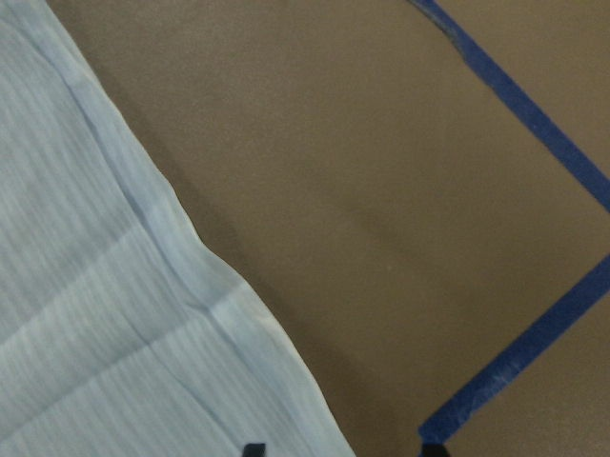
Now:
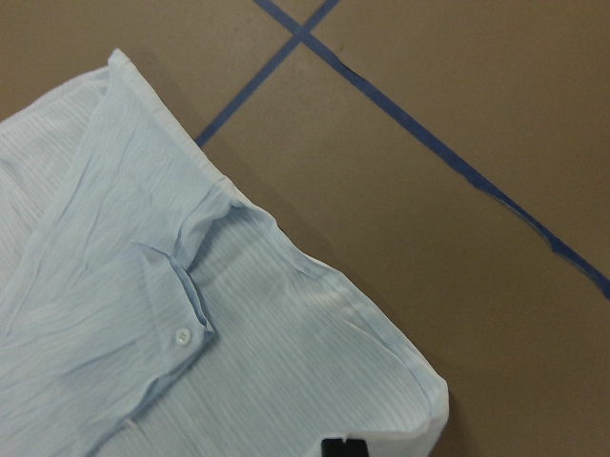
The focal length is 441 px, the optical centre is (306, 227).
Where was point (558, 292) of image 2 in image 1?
[402, 58]
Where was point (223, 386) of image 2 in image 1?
out of view
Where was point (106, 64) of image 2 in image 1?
out of view
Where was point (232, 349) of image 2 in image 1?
out of view
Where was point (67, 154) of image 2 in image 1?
out of view
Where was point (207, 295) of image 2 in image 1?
out of view
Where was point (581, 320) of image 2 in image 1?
[430, 97]
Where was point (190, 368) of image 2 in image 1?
out of view
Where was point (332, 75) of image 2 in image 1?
out of view
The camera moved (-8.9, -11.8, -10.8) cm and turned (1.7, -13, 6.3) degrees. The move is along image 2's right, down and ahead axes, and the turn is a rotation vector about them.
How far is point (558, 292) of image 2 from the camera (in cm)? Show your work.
Same point in image 1: (402, 58)
Lens distortion: small
Corrected for the turn = (402, 58) rotated by (-1.7, 13, -6.3) degrees = (492, 45)
Disparity in y = 45 − 292 = -247 px
Pixels from centre = 45 − 227 = -182 px
Depth = (focal length × move down − pixels from centre × move ahead) / disparity = (441 × (-11.8) − (-182) × (-10.8)) / (-247) = (-5203.8 − 1965.6) / (-247) = -7169.4 / (-247) = 29.0 cm
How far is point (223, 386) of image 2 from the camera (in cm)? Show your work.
Same point in image 1: out of view, so can't triangulate
Depth by eye ≈ 33.2 cm
